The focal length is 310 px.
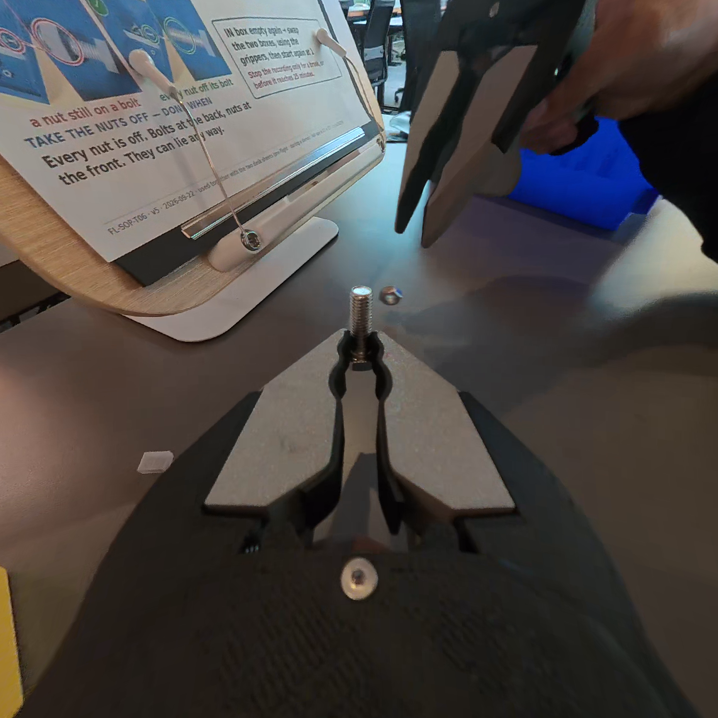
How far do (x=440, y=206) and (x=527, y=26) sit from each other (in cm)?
8.5

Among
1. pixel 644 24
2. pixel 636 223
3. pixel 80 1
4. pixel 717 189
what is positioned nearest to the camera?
pixel 80 1

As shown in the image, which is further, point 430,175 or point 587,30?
point 430,175

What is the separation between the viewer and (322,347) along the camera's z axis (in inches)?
4.61

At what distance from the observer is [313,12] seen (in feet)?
0.842

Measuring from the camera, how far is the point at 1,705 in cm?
11.1

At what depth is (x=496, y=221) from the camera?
1.247 feet

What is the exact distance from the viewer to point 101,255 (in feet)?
0.441

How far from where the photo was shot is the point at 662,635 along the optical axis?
130 mm

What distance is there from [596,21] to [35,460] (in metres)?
0.401

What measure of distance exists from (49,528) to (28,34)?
0.220 metres

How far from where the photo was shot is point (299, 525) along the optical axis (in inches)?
2.78

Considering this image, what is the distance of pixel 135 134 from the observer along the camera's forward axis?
0.149 metres

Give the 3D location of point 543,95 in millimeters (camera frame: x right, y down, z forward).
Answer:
(89, -127, 151)

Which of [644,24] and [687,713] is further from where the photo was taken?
[644,24]

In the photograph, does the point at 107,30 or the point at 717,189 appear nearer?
the point at 107,30

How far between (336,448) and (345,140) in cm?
28.3

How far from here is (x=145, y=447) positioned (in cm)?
19.2

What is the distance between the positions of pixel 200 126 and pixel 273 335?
0.137 meters

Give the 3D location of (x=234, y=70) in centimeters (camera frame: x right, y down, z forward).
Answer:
(-7.6, -17.6, 19.3)

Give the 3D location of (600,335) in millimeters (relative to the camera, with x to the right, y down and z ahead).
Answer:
(195, -18, 249)

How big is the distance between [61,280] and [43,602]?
14.5cm

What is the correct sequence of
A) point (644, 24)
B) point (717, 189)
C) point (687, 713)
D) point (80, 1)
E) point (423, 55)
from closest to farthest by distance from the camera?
point (687, 713)
point (80, 1)
point (644, 24)
point (717, 189)
point (423, 55)
